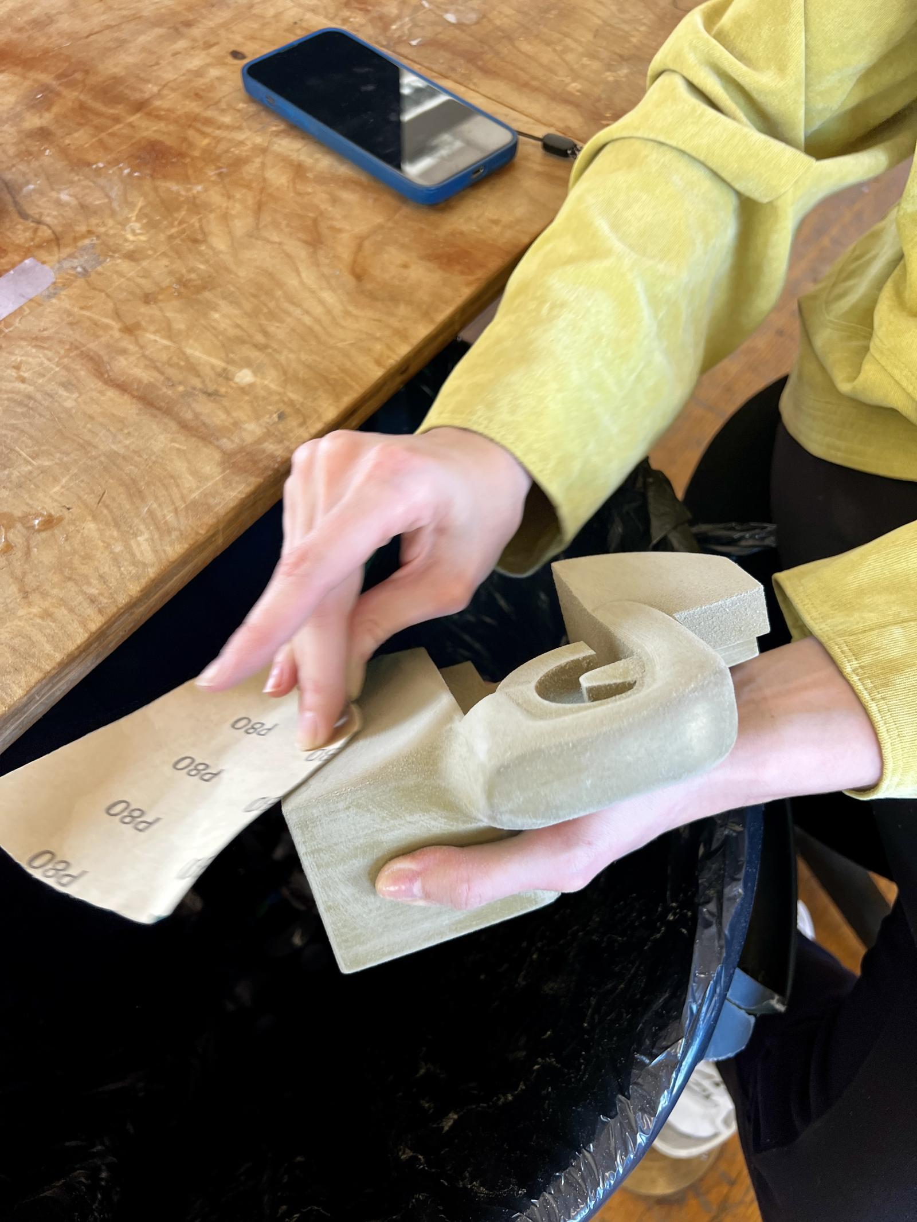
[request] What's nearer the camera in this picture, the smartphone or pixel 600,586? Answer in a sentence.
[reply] It looks like pixel 600,586 is nearer.
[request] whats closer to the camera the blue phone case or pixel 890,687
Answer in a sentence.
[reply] Pixel 890,687 is the nearer one.
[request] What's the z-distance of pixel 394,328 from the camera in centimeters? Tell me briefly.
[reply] Roughly 49.5 cm.
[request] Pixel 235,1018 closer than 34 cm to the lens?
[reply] no
